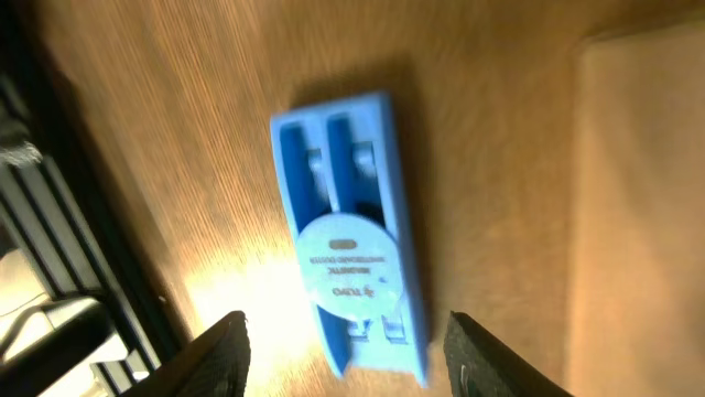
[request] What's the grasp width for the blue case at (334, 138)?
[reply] 54 millimetres.
